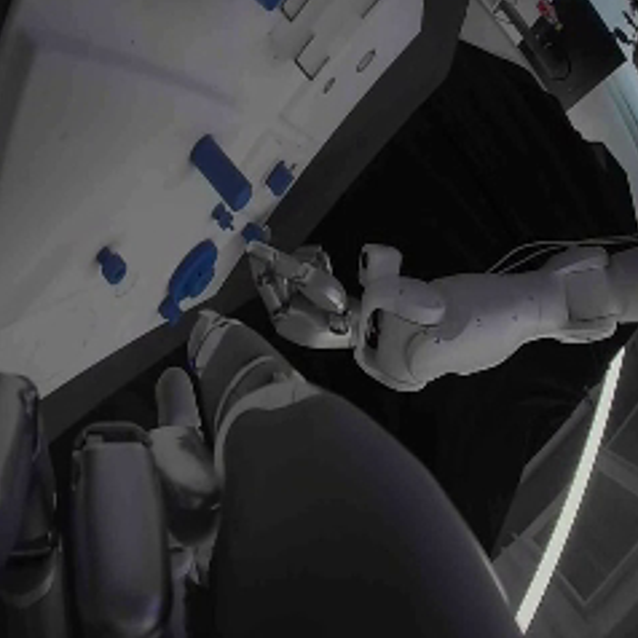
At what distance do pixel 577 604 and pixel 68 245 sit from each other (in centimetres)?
253.8

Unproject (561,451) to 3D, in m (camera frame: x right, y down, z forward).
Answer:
(1.735, 0.631, 2.182)

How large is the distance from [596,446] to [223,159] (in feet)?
6.686

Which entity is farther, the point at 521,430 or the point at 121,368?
the point at 521,430

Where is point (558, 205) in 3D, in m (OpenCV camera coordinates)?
(0.941, -0.409, 1.287)

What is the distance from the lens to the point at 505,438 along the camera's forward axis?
3.803 ft

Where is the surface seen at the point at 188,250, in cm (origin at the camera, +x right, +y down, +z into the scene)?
(-11.9, -5.5, 32.6)

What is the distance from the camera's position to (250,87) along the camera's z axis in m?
0.220

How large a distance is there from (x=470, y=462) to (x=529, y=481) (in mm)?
1507

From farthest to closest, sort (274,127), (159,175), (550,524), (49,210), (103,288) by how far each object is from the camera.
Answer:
(550,524) > (274,127) > (103,288) > (159,175) > (49,210)

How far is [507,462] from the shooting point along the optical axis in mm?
1156

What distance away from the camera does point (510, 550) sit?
6.404 feet

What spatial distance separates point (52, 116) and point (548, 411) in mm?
1526

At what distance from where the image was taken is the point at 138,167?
6.37 inches

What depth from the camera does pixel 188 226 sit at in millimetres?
292

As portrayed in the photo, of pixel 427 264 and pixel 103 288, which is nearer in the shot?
pixel 103 288

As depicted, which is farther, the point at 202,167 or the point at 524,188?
the point at 524,188

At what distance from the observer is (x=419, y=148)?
1191mm

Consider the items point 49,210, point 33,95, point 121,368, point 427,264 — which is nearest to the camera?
point 33,95

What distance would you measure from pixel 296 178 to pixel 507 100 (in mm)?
1270

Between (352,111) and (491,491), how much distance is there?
3.673 feet

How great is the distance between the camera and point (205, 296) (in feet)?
1.577

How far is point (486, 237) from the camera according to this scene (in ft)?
3.994
